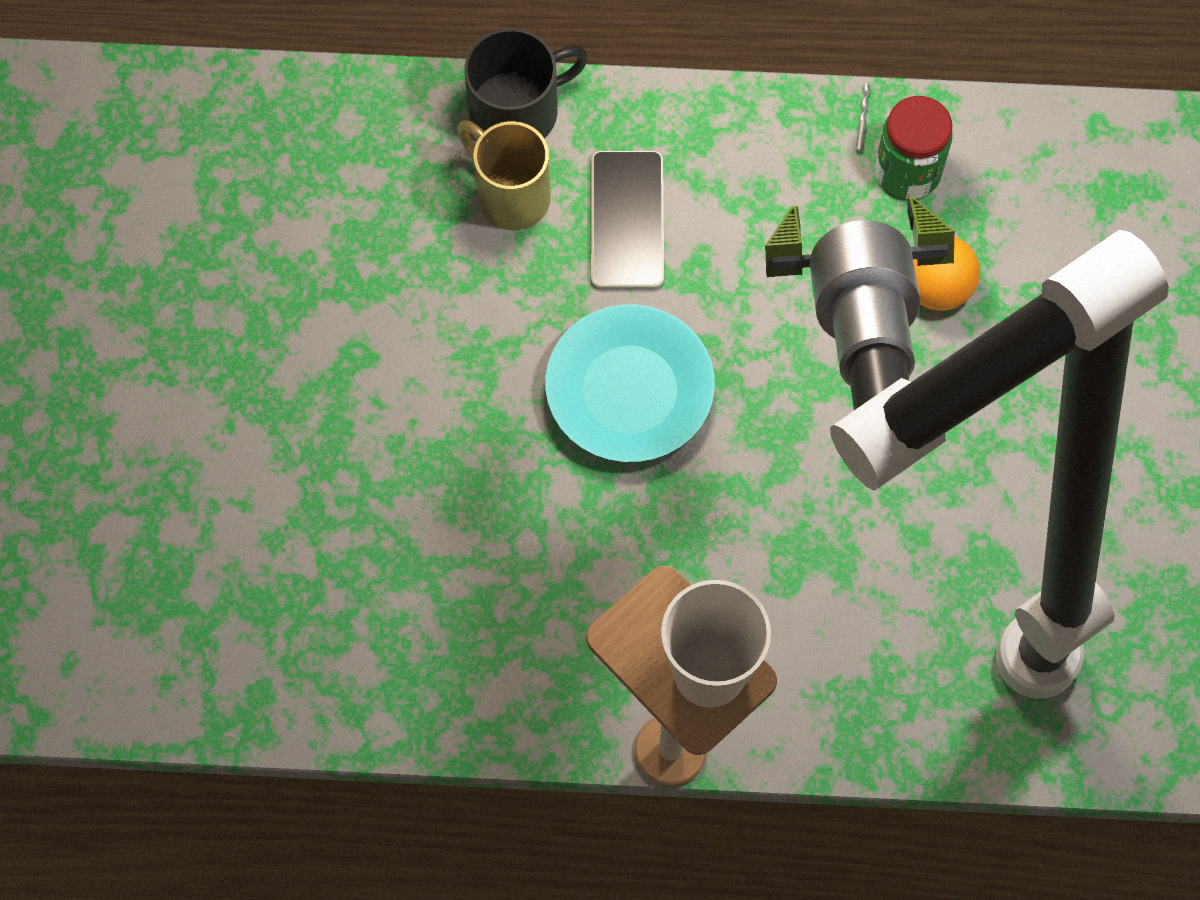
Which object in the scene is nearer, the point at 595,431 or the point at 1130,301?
the point at 1130,301

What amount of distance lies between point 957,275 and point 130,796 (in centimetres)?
117.1

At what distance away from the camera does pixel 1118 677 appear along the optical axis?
7.151ft

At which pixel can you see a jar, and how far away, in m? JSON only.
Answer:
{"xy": [914, 147], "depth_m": 2.251}

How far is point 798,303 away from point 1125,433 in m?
0.326

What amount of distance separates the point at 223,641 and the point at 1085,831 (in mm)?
1105

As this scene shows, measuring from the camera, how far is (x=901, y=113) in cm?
226.3

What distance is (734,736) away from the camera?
2161 millimetres

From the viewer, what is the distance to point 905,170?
7.490 feet

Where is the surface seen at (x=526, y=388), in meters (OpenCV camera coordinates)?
(-0.068, -0.057, 2.275)

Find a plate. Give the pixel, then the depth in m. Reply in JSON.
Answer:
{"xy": [630, 383], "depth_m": 2.273}

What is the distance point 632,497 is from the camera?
223.8 cm

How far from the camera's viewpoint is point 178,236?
2.329 metres

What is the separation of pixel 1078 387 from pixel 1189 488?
593 mm

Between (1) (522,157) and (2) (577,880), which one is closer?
(1) (522,157)

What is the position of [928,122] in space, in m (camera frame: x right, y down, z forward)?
(0.303, -0.302, 2.260)

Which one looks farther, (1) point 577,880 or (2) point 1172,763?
(1) point 577,880

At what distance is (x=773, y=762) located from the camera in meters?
2.153

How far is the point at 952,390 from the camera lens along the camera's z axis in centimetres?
167.7
